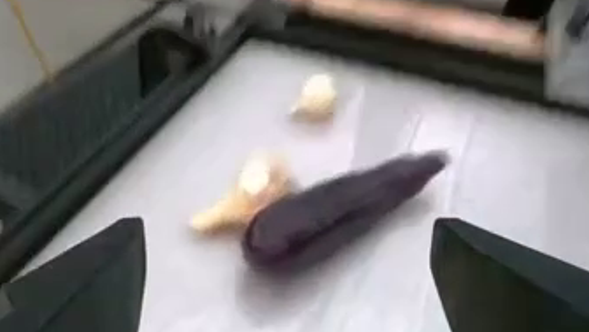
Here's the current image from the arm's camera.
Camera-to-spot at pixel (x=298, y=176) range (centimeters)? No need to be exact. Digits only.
41
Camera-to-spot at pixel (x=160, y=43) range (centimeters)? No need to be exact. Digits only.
52
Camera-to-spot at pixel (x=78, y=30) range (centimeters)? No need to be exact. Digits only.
239
